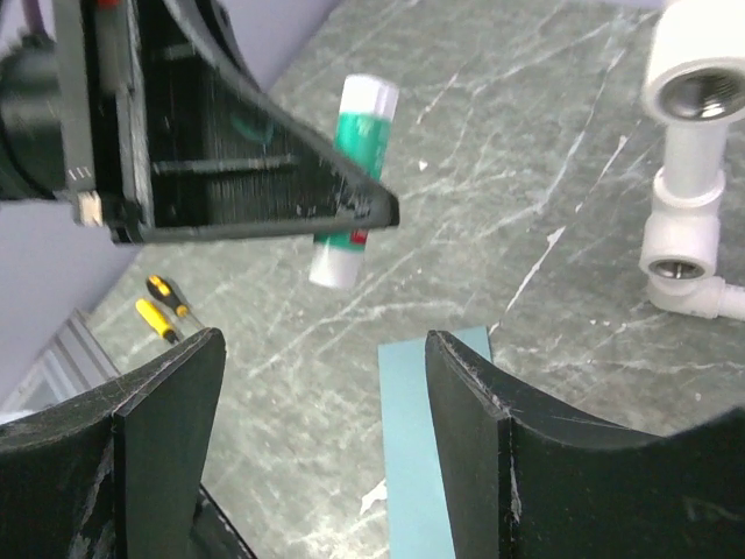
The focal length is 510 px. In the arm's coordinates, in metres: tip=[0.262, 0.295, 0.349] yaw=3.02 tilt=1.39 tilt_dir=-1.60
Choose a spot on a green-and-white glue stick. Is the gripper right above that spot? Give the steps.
Green-and-white glue stick: pixel (367, 107)
Where the gripper would land: (521, 477)
Offset right in the image ≈ 0.018 m (as if seen from straight overhead; perspective puts the point's pixel left of the landing spot)
Offset up in the image ≈ 0.080 m
Image right, in the arm's axes = (cos(yaw), sin(yaw)) = (cos(3.02), sin(3.02)) = (-0.993, 0.121)
Image up, in the arm's axes = (-sin(yaw), cos(yaw)) = (-0.121, -0.993)
Move = offset right × image right + offset up × image up = 0.018 × (-0.993, 0.121) + 0.080 × (-0.121, -0.993) = (-0.028, -0.077) m
Target = tip + move = (0.262, 0.295) + (-0.028, -0.077) = (0.234, 0.218) m
Length of the move = √((-0.028)² + (-0.077)²) = 0.082 m
Lined up (within 0.02 m)? 0.082 ≥ 0.02, so no
